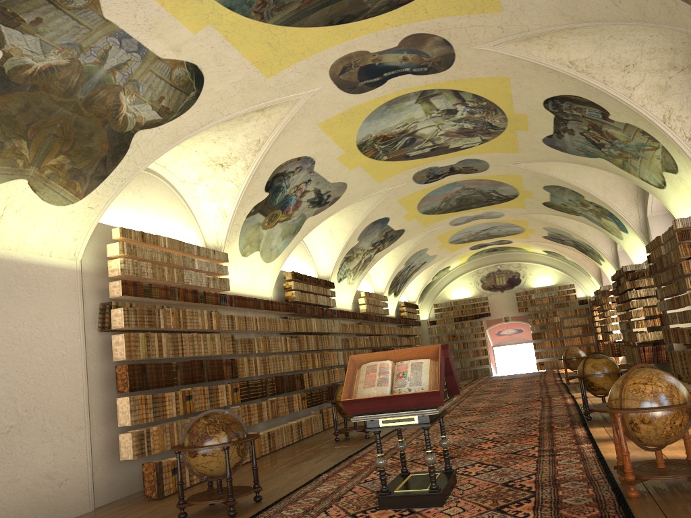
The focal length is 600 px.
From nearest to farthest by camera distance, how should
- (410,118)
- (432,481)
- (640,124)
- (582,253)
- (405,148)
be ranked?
1. (432,481)
2. (640,124)
3. (410,118)
4. (405,148)
5. (582,253)

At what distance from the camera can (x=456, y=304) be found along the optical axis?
3728 cm

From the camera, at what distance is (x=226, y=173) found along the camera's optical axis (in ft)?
45.0

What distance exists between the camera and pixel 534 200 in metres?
22.8

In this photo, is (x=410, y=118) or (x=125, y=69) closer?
(x=125, y=69)

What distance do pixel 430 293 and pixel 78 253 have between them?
3009cm

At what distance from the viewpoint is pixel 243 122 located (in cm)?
1235

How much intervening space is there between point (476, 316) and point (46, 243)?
3015 centimetres

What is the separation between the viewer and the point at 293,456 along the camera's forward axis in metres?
13.1

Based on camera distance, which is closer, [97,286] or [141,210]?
[97,286]

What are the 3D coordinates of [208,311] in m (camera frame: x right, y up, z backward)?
(-3.01, -0.90, -13.19)

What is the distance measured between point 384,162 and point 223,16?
856 centimetres

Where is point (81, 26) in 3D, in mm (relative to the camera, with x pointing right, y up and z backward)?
(-3528, 3272, -8010)

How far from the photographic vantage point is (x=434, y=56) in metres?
11.5

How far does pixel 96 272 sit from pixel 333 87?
229 inches

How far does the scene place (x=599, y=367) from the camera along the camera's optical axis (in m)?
13.0

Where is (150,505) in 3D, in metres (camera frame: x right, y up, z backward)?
(-3.15, -3.79, -9.66)

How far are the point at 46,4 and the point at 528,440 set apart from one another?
10.4 metres

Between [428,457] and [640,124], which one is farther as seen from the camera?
[640,124]

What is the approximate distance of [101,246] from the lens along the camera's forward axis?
1118 cm

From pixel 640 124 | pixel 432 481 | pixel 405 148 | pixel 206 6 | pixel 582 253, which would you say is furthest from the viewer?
pixel 582 253

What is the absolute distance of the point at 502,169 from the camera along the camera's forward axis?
19.1 meters

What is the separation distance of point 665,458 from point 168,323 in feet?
28.8
